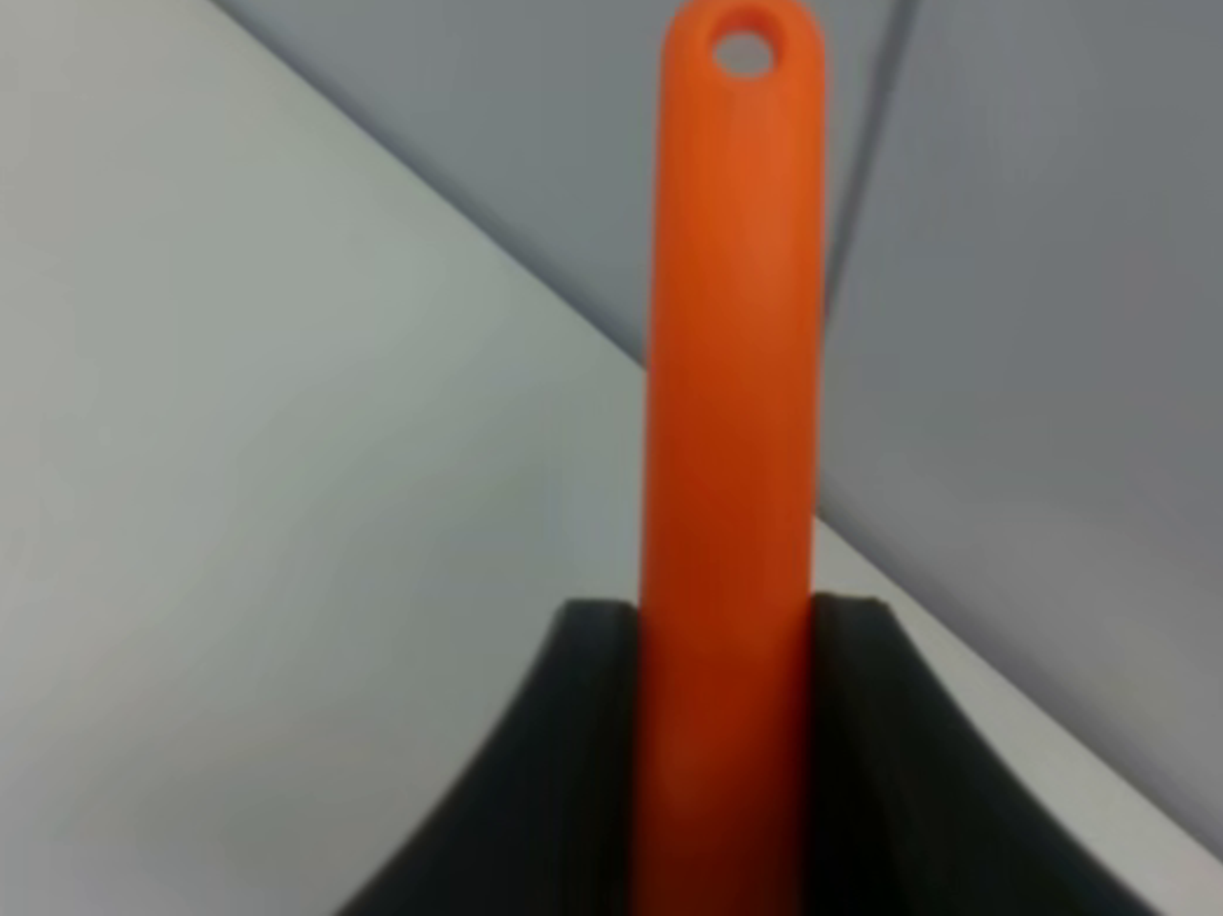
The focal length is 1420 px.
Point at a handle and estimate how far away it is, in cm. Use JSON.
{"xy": [739, 265], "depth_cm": 10.9}
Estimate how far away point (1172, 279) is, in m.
0.23
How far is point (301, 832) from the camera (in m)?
0.27
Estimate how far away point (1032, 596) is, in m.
0.30
